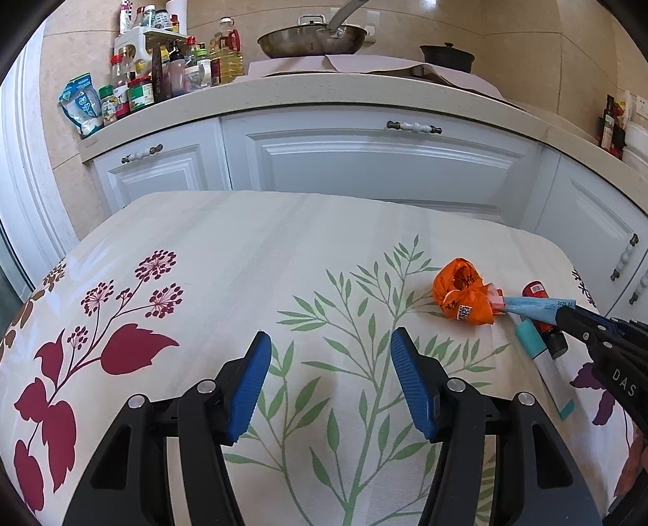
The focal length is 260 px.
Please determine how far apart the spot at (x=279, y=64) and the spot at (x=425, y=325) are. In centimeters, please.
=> approx. 65.2 centimeters
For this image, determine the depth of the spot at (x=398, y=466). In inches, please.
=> approx. 3.8 inches
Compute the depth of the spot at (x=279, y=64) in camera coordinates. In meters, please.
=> approx. 0.483 meters
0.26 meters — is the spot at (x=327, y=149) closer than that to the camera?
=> no
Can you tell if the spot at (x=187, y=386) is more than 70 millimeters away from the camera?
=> yes
